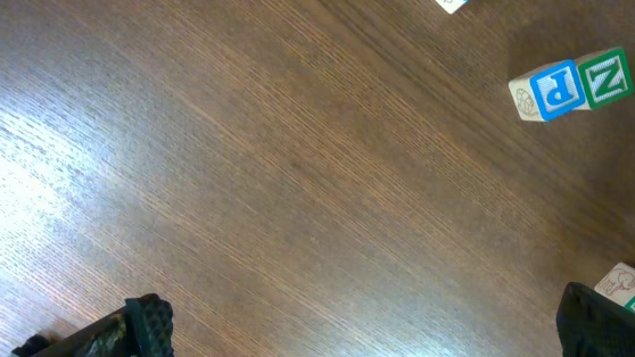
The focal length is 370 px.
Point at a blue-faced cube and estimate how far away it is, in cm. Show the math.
Position in the image: (546, 91)
Edge pixels: (539, 67), (556, 117)
Size in pixels = sqrt((556 - 539)**2 + (117 - 67)**2) = 53 px
Real size ~ 3.3 cm
Distance from the camera = focal length * real size / size in pixels = 370 * 3.3 / 53 = 23.0 cm
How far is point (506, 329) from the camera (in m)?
0.294
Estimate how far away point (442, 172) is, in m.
0.269
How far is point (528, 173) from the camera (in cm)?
27.1
